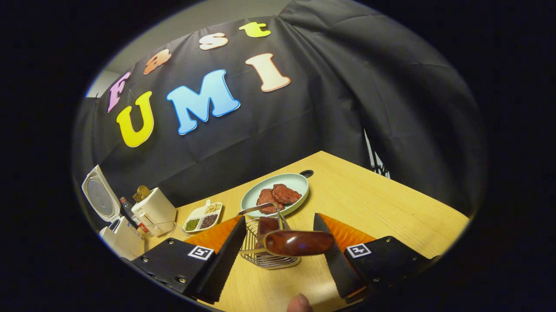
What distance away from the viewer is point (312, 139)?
2.206 feet

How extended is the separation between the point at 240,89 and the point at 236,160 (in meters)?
0.40

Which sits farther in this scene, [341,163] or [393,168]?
[393,168]

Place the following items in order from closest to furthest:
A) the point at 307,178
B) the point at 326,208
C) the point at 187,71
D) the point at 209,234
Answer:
the point at 209,234 → the point at 326,208 → the point at 307,178 → the point at 187,71

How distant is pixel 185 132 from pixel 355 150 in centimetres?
85.2

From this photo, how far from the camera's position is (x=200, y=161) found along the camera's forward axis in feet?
1.99

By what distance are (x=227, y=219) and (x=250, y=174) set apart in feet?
1.13

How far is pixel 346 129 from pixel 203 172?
2.442ft

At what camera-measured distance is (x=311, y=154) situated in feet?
2.25

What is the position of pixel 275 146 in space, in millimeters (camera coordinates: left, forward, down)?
(21, 660, -70)

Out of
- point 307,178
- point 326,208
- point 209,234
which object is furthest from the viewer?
point 307,178

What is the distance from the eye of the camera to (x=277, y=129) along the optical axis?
2.114ft

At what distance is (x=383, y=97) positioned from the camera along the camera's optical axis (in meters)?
0.42

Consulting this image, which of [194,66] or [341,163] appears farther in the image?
[194,66]

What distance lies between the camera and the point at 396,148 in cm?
43.6

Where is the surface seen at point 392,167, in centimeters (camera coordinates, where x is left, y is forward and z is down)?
(-53.7, 50.3, 4.3)

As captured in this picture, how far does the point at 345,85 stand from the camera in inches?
20.69

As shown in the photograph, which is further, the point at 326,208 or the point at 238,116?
the point at 238,116

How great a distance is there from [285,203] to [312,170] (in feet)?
0.59

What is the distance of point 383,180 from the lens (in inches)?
10.04

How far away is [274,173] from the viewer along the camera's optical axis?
0.55 meters

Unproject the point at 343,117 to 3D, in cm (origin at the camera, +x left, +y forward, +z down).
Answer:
(-31.0, 59.6, -23.1)

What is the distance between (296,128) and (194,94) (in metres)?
0.56
